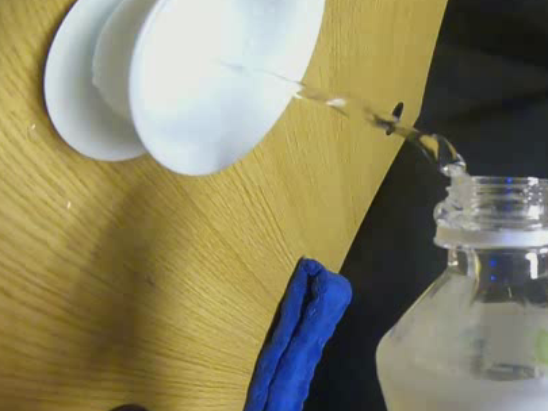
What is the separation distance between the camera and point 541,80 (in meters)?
0.80

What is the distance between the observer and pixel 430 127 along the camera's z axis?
777mm

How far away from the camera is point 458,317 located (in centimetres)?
8.0

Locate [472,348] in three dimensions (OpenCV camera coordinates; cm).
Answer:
(3.7, 3.1, 7.3)

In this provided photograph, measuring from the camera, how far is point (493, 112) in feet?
2.56

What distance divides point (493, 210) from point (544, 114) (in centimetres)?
88.8

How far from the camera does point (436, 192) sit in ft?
2.31

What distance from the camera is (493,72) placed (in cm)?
82.9

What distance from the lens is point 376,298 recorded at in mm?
607

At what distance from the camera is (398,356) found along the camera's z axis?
0.08 metres

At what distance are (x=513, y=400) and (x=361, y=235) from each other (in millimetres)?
623

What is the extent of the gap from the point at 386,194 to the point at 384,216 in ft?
0.17

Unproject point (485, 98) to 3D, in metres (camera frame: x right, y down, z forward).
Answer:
(0.404, -0.268, 0.807)

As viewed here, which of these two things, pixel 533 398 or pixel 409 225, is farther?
pixel 409 225

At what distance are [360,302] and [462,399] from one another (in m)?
0.56

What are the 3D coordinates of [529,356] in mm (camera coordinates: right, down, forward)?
(46, 32, 66)

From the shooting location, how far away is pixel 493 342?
0.234 ft

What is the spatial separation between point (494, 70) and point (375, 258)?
0.55 metres

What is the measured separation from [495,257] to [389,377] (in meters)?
0.04
